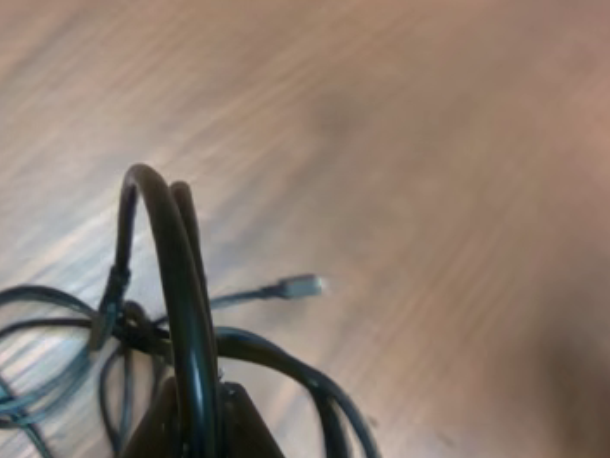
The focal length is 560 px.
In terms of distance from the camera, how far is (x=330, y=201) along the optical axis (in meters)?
0.393

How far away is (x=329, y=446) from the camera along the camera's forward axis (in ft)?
1.164

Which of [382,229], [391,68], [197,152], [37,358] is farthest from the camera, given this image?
[391,68]

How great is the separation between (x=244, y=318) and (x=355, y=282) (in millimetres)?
79

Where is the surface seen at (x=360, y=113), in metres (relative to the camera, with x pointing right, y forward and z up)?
(0.038, 0.416, 0.084)

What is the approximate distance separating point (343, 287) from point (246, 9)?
214mm

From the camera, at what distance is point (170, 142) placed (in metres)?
0.369

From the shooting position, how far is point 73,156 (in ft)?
1.139

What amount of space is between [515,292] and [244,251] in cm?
19.2

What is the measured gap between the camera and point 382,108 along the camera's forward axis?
0.423 m

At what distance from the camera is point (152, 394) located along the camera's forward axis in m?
0.330

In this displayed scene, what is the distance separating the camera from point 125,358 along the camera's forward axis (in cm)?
32.9

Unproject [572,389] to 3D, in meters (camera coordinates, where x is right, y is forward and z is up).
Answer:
(0.177, 0.412, -0.107)

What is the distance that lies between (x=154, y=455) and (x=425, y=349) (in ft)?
1.111

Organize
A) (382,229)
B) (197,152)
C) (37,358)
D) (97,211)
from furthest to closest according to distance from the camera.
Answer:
1. (382,229)
2. (197,152)
3. (97,211)
4. (37,358)

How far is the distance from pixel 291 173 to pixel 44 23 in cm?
20.1

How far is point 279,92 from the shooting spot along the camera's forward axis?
1.317 ft

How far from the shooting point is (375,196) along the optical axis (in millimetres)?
404

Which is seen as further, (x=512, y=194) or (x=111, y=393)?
(x=512, y=194)

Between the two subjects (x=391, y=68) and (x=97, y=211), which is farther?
(x=391, y=68)

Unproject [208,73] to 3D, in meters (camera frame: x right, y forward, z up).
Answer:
(-0.069, 0.389, 0.110)

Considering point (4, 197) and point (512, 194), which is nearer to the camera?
point (4, 197)

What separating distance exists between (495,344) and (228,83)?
0.254 meters
